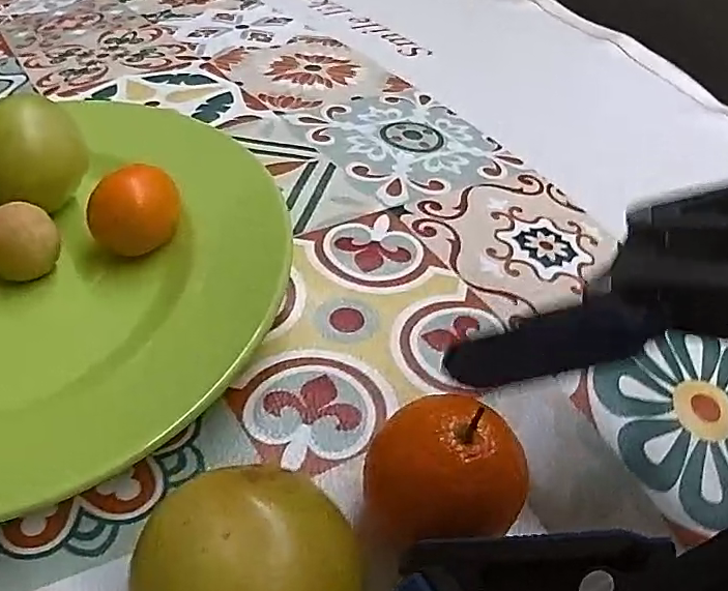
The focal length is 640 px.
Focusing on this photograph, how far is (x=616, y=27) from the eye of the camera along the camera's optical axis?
1.793 ft

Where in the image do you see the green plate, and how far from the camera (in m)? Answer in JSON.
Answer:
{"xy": [76, 413], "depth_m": 0.153}

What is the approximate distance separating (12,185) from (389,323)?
141 mm

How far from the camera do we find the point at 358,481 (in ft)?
0.550

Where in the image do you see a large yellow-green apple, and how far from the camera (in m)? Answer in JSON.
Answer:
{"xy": [246, 584], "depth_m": 0.099}

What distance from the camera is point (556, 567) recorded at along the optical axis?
0.366 feet

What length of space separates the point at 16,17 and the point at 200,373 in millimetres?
450

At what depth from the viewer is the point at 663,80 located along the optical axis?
1.549 ft

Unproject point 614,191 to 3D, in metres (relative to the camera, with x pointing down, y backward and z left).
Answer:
(-0.055, -0.307, -0.131)

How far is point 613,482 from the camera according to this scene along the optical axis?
0.180 m

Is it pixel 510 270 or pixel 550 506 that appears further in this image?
pixel 510 270

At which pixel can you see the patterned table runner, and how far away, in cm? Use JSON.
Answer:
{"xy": [315, 70], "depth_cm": 36.1}

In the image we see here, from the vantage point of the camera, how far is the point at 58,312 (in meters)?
0.192

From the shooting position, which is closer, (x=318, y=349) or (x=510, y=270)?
(x=318, y=349)

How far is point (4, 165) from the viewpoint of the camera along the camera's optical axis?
0.198m

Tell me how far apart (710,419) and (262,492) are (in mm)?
175

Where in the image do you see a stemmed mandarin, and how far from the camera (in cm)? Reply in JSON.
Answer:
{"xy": [446, 465], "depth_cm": 13.6}

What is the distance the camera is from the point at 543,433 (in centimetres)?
19.0

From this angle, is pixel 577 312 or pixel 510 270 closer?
pixel 577 312

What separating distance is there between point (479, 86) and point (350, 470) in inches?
11.10

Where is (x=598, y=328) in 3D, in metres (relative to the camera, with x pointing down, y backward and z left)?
(0.006, -0.154, -0.060)
